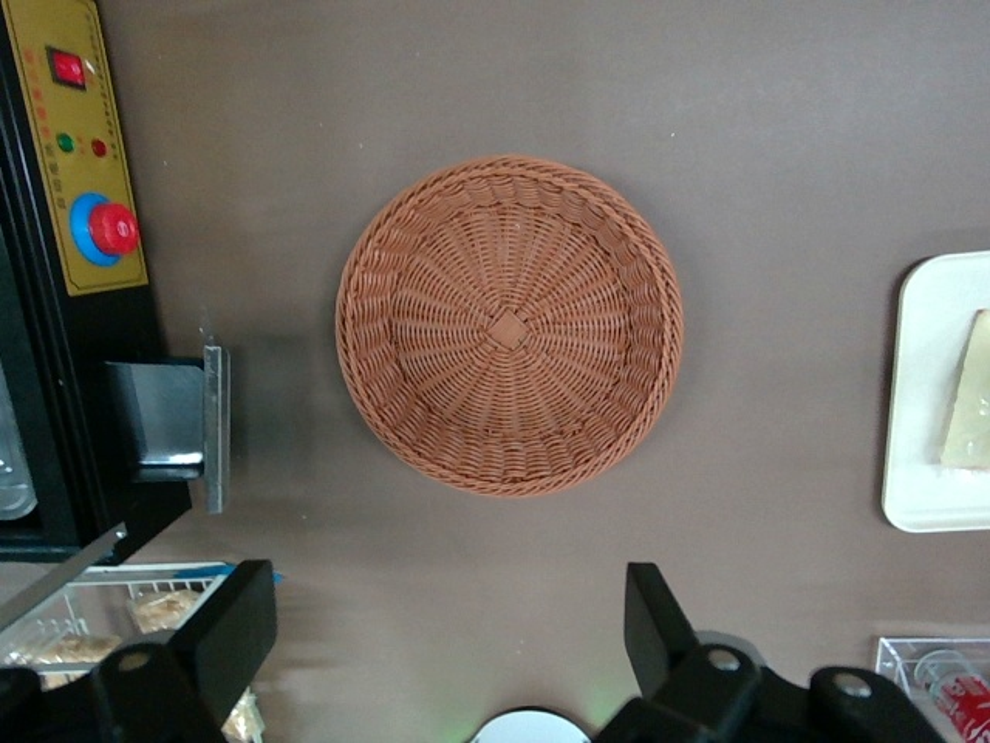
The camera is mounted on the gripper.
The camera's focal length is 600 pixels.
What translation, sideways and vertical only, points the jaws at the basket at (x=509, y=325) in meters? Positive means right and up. (+0.024, +0.037)
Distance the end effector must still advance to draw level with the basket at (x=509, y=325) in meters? 0.391
